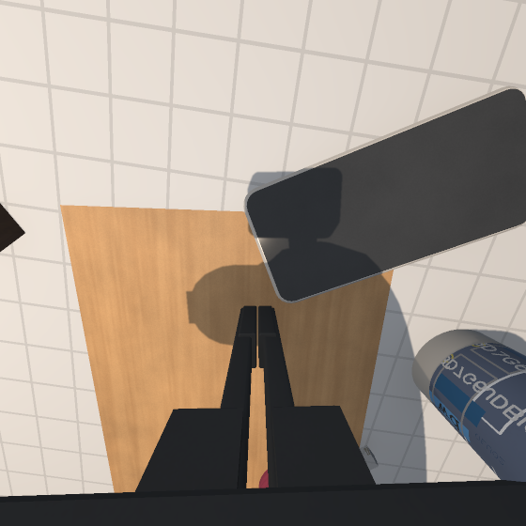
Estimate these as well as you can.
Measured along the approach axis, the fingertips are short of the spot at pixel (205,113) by 0.7 centimeters.
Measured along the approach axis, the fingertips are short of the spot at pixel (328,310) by 0.5 centimeters.
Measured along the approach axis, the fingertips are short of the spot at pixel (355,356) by 0.5 centimeters.
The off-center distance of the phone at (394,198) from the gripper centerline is 7.4 centimeters to the right.
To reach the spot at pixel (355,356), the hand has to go right.
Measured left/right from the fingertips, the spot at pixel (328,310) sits 4.6 centimeters to the right.
